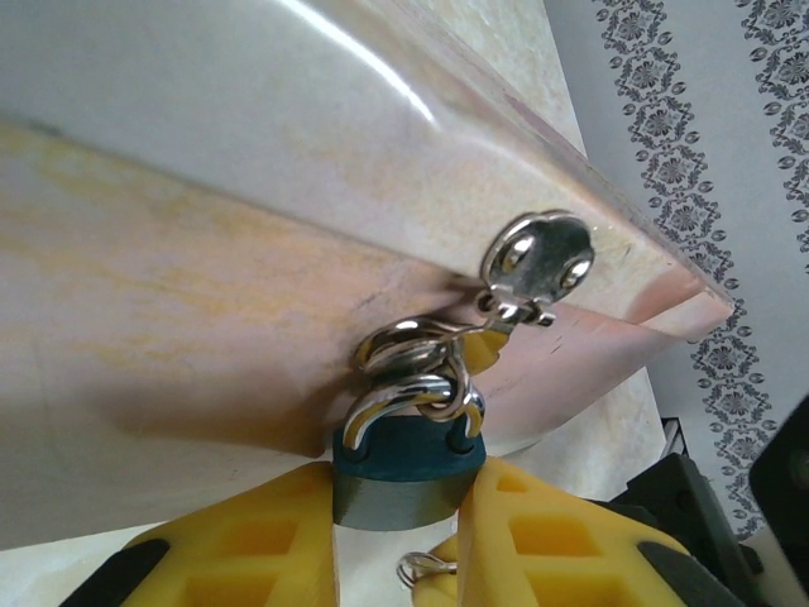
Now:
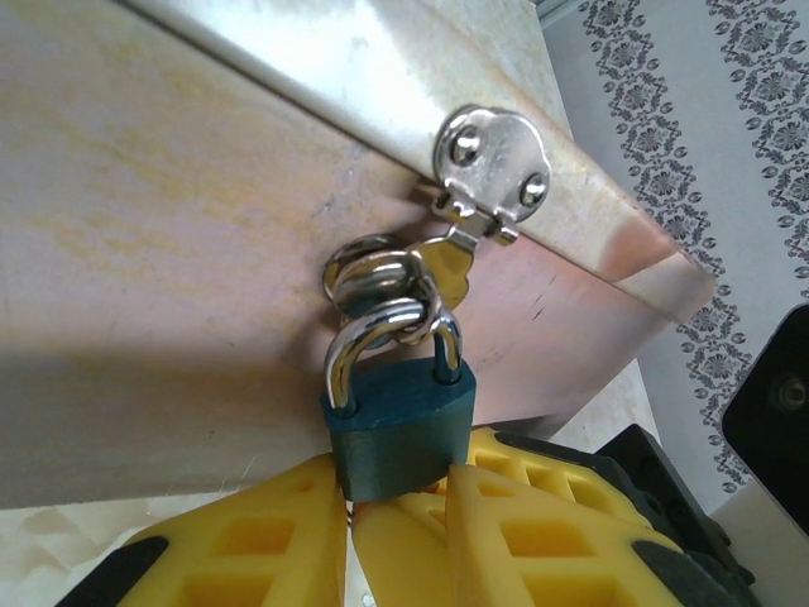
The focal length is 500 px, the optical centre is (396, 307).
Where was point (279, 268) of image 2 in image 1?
moved
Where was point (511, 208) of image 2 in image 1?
moved
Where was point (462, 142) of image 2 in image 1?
moved
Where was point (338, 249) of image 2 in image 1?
moved
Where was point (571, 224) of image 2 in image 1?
moved
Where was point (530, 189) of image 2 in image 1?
moved
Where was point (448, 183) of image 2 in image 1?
moved
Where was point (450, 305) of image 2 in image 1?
moved
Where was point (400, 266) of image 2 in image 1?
moved
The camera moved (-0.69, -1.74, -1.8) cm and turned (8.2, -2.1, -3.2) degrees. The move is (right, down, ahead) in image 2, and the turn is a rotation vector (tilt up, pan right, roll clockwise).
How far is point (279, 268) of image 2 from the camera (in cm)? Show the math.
Match in image 1: it moved, so can't triangulate
Depth ~ 6.0 cm
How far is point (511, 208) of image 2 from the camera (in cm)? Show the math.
Match in image 1: it moved, so can't triangulate
Depth ~ 6.4 cm
